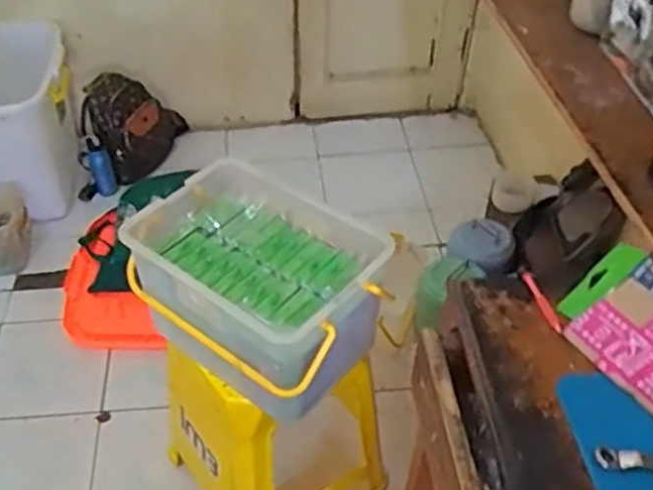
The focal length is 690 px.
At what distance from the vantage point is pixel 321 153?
6.871ft

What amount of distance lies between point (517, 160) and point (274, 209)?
4.587 feet

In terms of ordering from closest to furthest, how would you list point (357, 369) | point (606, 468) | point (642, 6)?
1. point (606, 468)
2. point (642, 6)
3. point (357, 369)

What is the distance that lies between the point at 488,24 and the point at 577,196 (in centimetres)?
86.0

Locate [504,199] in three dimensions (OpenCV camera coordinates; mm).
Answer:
(422, -105, 1704)

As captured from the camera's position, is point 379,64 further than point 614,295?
Yes

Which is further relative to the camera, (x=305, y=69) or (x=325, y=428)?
(x=305, y=69)

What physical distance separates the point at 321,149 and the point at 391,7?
46.2cm

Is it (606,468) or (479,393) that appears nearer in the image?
(606,468)

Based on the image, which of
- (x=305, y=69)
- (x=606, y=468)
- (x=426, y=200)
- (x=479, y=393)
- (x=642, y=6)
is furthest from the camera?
(x=305, y=69)

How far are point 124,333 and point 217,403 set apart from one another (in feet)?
1.987

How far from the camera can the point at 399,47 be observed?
7.163ft

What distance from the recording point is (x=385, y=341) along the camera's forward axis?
1560mm

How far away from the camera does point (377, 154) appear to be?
6.825 ft

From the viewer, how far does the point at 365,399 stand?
120.1 centimetres

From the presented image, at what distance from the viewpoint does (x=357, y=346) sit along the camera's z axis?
3.395 feet

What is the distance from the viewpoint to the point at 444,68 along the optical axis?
2.222m

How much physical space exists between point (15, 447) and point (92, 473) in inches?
7.16

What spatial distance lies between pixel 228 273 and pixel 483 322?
0.411 m

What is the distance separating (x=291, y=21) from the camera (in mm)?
2203

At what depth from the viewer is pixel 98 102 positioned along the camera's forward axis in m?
1.853

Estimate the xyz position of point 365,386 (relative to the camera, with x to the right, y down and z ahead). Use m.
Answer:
(0.064, 0.244, 1.184)

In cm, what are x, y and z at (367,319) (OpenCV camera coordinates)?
(5.7, 11.1, 101.3)
